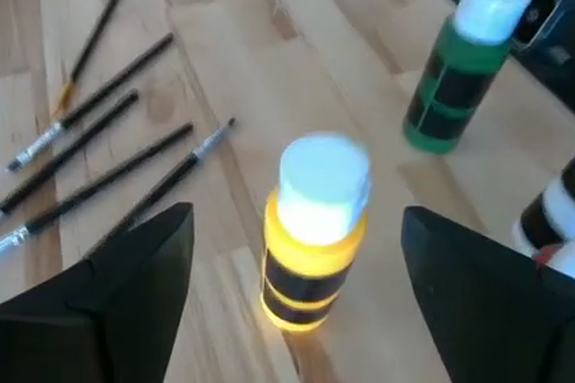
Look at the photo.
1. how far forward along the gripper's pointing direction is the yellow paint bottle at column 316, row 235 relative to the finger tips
1.9 cm
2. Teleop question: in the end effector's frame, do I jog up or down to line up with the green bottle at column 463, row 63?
Up
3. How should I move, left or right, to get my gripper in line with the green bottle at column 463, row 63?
Right
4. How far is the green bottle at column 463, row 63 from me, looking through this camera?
20.8 cm
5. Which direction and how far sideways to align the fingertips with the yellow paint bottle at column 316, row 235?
Right 0.6 cm
